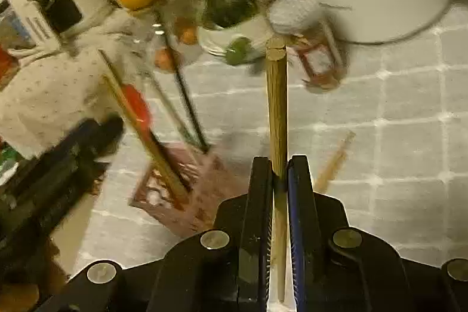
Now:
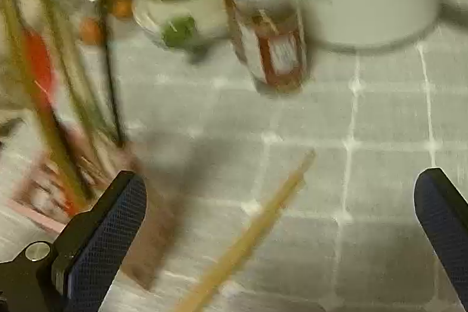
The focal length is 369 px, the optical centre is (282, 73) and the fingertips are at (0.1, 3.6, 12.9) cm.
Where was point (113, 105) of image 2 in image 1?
[192, 118]
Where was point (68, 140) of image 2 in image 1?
[166, 151]
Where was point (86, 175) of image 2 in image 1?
[183, 175]
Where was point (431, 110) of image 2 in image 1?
[444, 87]
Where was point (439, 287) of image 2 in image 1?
[448, 228]
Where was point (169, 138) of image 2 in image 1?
[242, 138]
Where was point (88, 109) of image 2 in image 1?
[176, 125]
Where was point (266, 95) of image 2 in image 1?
[313, 92]
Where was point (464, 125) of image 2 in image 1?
out of view
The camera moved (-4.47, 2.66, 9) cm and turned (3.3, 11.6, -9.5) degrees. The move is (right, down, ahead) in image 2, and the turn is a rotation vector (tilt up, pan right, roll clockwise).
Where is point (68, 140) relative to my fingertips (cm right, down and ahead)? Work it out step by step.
In image 1: (166, 151)
Lens distortion: too large to triangulate
Depth by eye ≈ 22.8 cm
Right of the camera ≈ -15.2 cm
Down from the camera ≈ 4.8 cm
From the fingertips = (right, down, depth) - fingertips = (-15.2, 4.8, 22.8) - (0.1, 3.6, 12.9) = (-15.3, 1.2, 9.9) cm
If I closed now, would that point be between the fingertips? no
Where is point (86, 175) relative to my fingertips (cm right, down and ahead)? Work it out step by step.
In image 1: (183, 175)
Lens distortion: too large to triangulate
Depth by eye ≈ 23.4 cm
Right of the camera ≈ -14.3 cm
Down from the camera ≈ 7.4 cm
From the fingertips = (right, down, depth) - fingertips = (-14.3, 7.4, 23.4) - (0.1, 3.6, 12.9) = (-14.4, 3.8, 10.5) cm
If I closed now, would that point be between the fingertips? no
